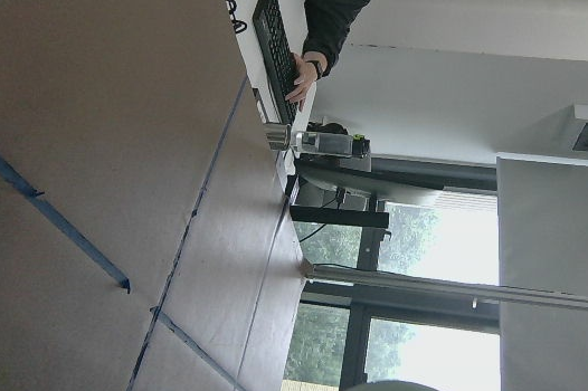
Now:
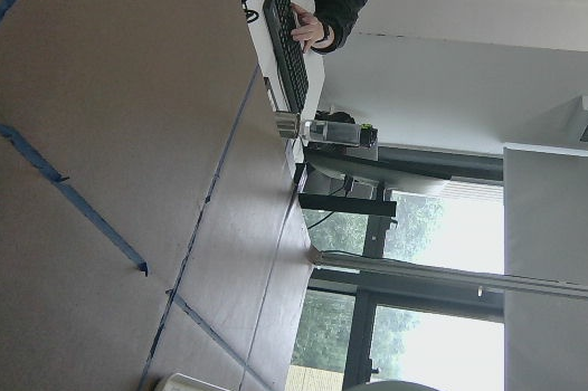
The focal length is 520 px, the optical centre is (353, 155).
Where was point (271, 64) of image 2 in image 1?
[260, 75]
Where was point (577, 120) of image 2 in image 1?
[569, 128]
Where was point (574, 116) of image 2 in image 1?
[566, 125]
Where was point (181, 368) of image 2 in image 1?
[166, 388]
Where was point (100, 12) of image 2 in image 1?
[78, 22]
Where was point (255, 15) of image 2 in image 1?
[243, 25]
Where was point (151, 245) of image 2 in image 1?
[134, 261]
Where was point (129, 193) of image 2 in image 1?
[110, 208]
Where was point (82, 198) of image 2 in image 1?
[59, 214]
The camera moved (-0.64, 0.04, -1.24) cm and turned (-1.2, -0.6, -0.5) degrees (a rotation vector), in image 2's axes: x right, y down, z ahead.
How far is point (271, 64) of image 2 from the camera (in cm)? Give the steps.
Match in image 1: (260, 75)
Lens distortion: small
With the camera's turn undone = (260, 75) rotated by (1.2, 0.6, 0.5) degrees = (266, 63)
Disparity in x = 266 − 271 = -5 px, too small to triangulate
Estimated depth ≈ 127.2 cm
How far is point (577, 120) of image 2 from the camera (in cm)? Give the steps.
Match in image 1: (569, 128)
Lens distortion: small
With the camera's turn undone = (569, 128) rotated by (1.2, 0.6, 0.5) degrees = (576, 119)
Disparity in x = 576 − 577 = -1 px, too small to triangulate
Estimated depth ≈ 280.6 cm
